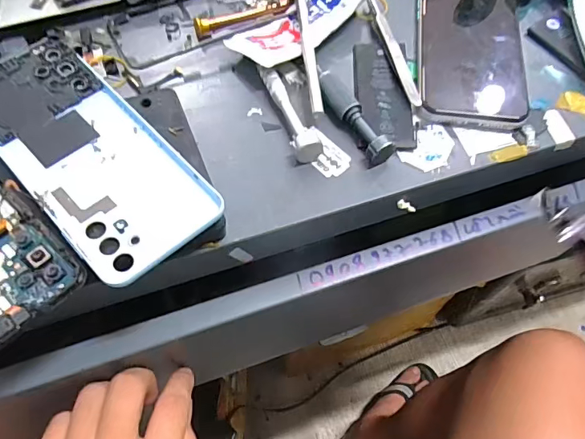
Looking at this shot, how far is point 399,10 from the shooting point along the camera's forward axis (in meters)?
0.377

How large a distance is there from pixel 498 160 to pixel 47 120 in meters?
0.288

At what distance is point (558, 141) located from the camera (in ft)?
1.050

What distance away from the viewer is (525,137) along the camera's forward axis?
1.036ft

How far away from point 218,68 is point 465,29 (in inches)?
7.33

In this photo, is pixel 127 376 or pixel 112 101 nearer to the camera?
pixel 127 376

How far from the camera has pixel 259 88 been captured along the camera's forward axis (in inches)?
13.01

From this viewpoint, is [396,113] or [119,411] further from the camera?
[396,113]

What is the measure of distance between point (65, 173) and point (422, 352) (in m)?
0.888

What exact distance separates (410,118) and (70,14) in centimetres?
25.8

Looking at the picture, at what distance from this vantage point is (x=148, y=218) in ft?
0.821

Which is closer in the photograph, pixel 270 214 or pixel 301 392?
pixel 270 214

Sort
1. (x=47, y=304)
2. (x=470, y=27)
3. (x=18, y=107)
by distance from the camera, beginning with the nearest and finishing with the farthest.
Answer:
(x=47, y=304)
(x=18, y=107)
(x=470, y=27)

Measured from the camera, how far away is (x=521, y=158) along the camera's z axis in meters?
0.314

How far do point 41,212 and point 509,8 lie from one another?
0.361 m

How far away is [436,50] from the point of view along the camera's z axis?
13.54 inches

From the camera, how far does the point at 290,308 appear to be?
29.94 inches

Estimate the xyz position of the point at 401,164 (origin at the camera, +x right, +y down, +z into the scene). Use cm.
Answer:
(7.2, -3.5, 30.3)

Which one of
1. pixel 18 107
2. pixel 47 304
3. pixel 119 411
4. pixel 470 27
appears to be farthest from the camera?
pixel 470 27

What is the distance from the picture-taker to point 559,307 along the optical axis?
1052mm

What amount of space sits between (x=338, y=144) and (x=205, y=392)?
0.524 metres

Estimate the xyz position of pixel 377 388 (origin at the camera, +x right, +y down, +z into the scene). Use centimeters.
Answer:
(18.1, 36.1, 91.4)

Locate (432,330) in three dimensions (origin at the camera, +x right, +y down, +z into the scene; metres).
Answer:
(0.316, 0.252, 0.984)
